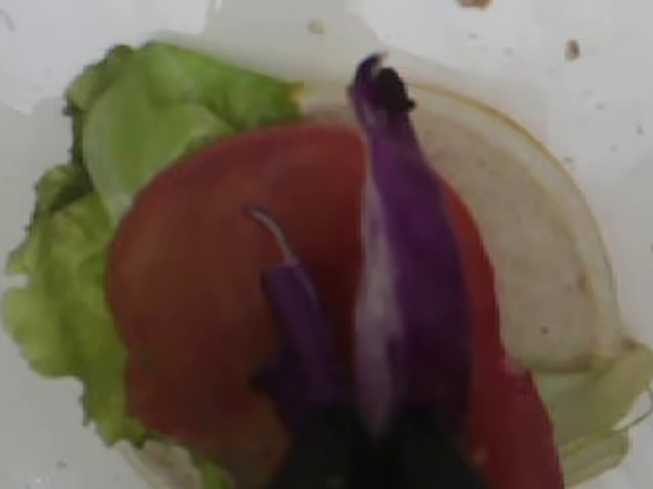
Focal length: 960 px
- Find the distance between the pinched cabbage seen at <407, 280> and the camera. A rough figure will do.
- 12cm
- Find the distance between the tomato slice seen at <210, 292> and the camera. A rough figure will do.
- 14cm
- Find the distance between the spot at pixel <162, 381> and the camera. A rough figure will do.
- 14cm
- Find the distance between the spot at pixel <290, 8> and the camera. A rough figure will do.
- 16cm
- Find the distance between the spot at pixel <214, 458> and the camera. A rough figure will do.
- 15cm
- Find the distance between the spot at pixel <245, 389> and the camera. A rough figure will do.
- 14cm
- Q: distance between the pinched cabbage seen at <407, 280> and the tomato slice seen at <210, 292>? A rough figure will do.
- 3cm
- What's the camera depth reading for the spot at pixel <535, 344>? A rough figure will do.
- 17cm
